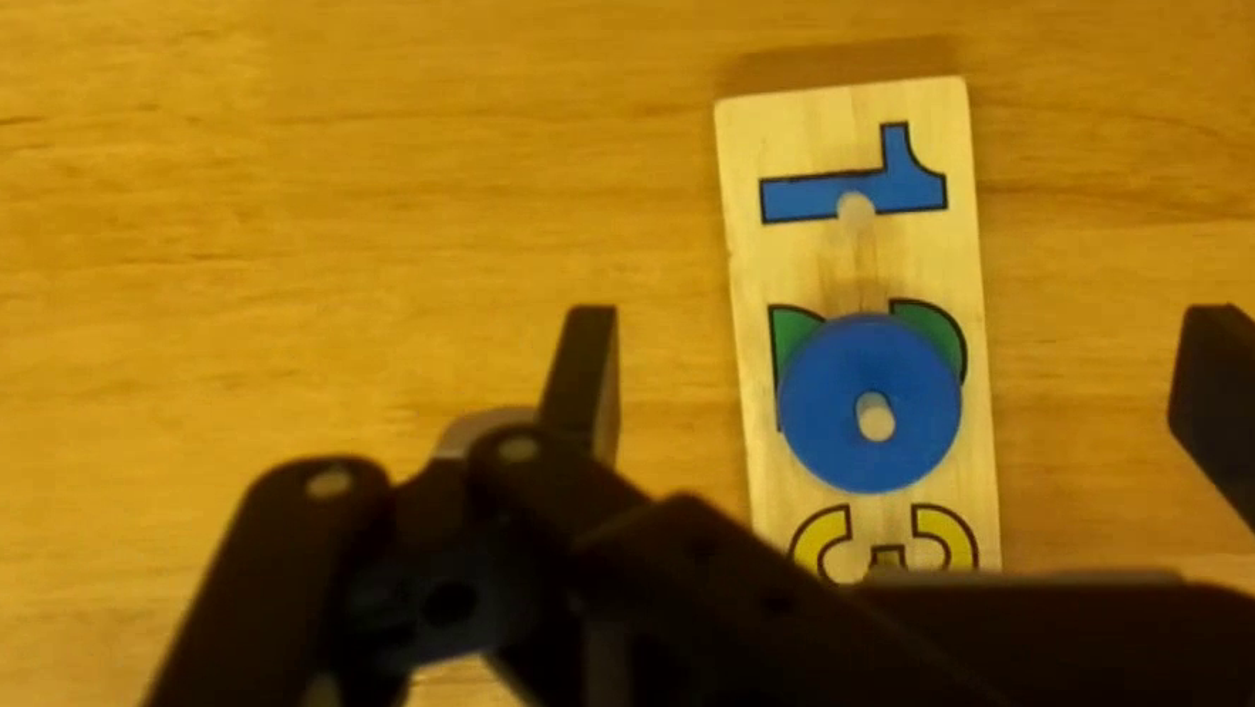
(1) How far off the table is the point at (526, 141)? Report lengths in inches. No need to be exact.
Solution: It's 0 in up.
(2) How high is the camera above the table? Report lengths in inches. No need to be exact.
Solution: It's 9 in up.
